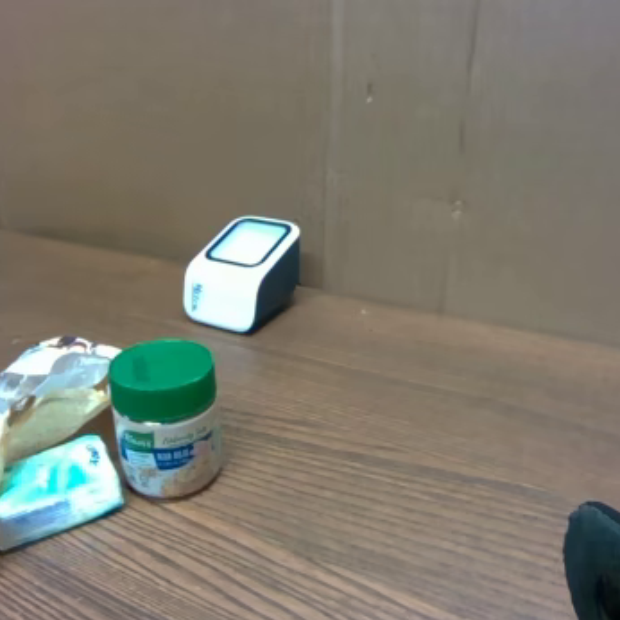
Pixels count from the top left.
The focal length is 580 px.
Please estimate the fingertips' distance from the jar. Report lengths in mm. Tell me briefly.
Distance is 257 mm.

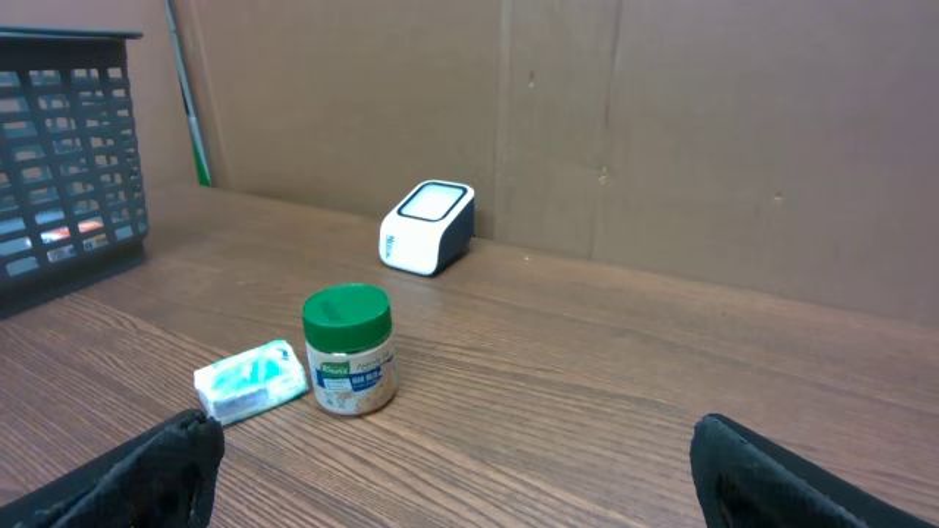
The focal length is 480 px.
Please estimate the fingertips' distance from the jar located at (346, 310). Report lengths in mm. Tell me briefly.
Distance is 274 mm.

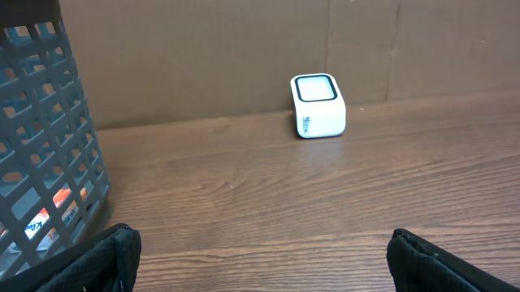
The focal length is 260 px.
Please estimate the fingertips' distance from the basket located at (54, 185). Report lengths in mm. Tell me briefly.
Distance is 239 mm.

